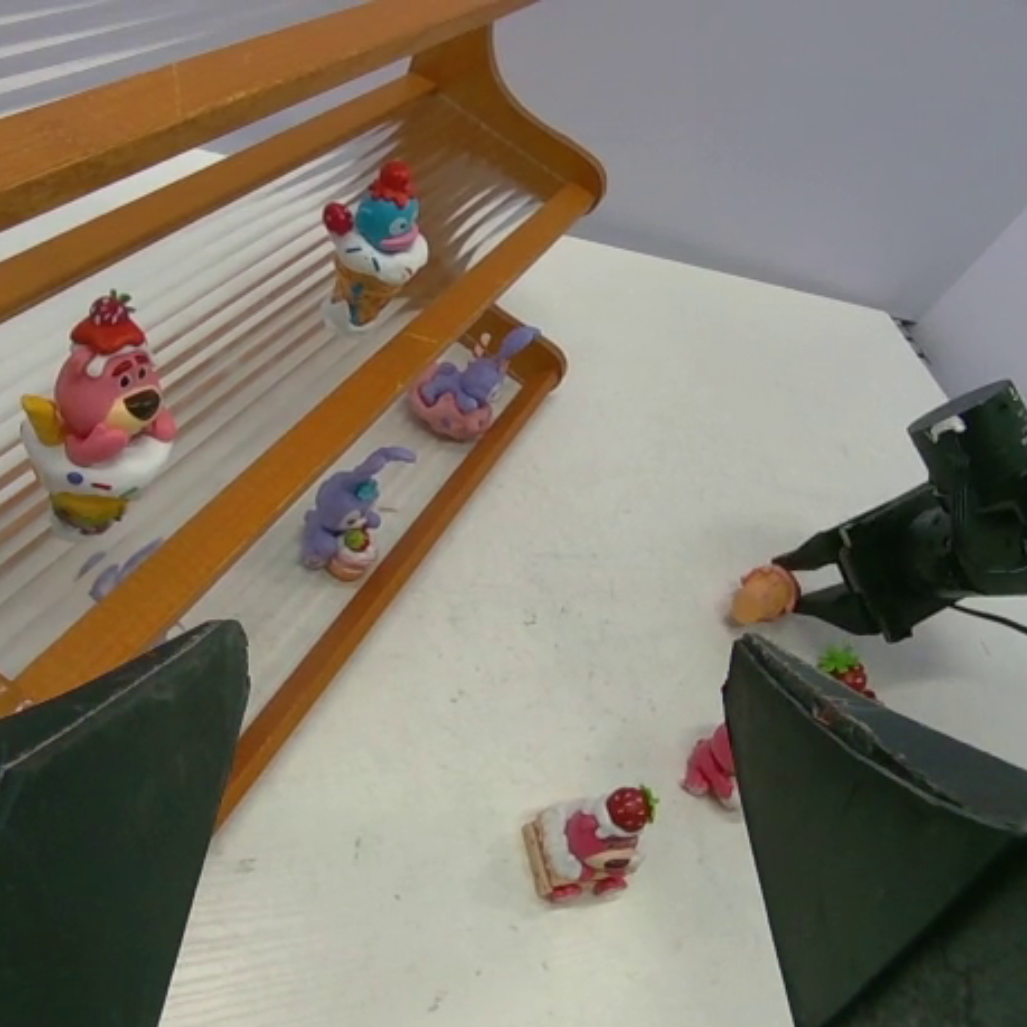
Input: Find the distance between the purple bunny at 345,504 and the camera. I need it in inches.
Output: It's 18.5 inches away.
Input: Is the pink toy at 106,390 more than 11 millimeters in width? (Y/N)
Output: Y
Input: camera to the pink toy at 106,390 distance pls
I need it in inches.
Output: It's roughly 9.5 inches from the lens.
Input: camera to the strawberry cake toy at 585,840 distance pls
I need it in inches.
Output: About 16.4 inches from the camera.
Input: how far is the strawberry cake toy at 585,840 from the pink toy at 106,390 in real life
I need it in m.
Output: Approximately 0.293 meters.
